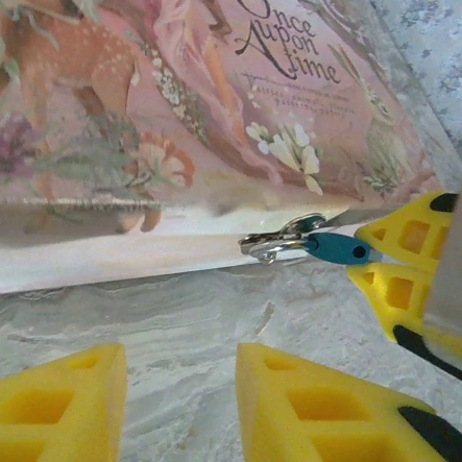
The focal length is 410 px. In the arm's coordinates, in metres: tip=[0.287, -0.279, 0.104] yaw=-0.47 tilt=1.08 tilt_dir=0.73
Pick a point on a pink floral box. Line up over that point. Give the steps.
Pink floral box: at (97, 97)
Where the gripper would land: (178, 366)
Offset right in the image ≈ -0.028 m
Offset up in the image ≈ 0.068 m
Image right, in the arm's axes = (cos(yaw), sin(yaw)) = (cos(-0.47), sin(-0.47)) = (0.892, -0.453)
Image up, in the arm's axes = (-sin(yaw), cos(yaw)) = (0.453, 0.892)
Move = offset right · image right + offset up · image up = -0.028 · (0.892, -0.453) + 0.068 · (0.453, 0.892) = (0.006, 0.073) m
Target = tip + move = (0.287, -0.279) + (0.006, 0.073) = (0.293, -0.206) m
Length of the move = √(0.006² + 0.073²) = 0.073 m
Lined up to begin with (within 0.02 m)? 0.073 ≥ 0.02, so no
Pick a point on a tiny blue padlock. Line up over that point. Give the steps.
Tiny blue padlock: at (335, 248)
Where the gripper would land: (178, 366)
Offset right in the image ≈ 0.073 m
Offset up in the image ≈ 0.048 m
Image right, in the arm's axes = (cos(yaw), sin(yaw)) = (cos(-0.47), sin(-0.47)) = (0.892, -0.453)
Image up, in the arm's axes = (-sin(yaw), cos(yaw)) = (0.453, 0.892)
Move = offset right · image right + offset up · image up = 0.073 · (0.892, -0.453) + 0.048 · (0.453, 0.892) = (0.087, 0.010) m
Target = tip + move = (0.287, -0.279) + (0.087, 0.010) = (0.374, -0.269) m
Length of the move = √(0.087² + 0.010²) = 0.088 m
Lined up to begin with (within 0.02 m)? 0.088 ≥ 0.02, so no
